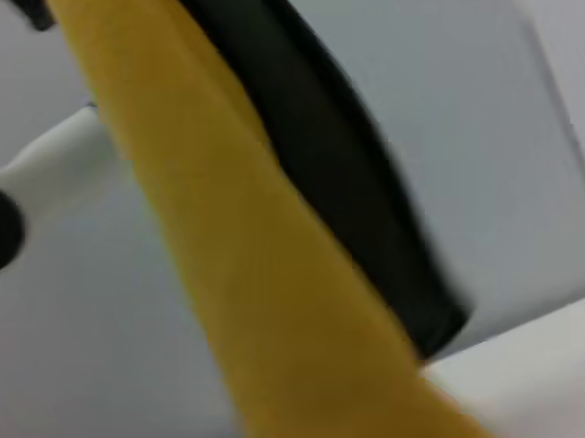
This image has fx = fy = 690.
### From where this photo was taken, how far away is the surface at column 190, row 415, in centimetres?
Close to 81.6 centimetres.

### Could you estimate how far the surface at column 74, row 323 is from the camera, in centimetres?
Estimated at 79.2 centimetres.

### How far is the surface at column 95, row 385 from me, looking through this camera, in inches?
Its depth is about 31.5 inches.

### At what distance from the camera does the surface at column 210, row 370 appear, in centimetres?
Looks like 81.2 centimetres.

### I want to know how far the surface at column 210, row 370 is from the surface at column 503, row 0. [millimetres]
Around 546 millimetres, point to point.

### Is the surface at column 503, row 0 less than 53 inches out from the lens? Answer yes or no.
yes

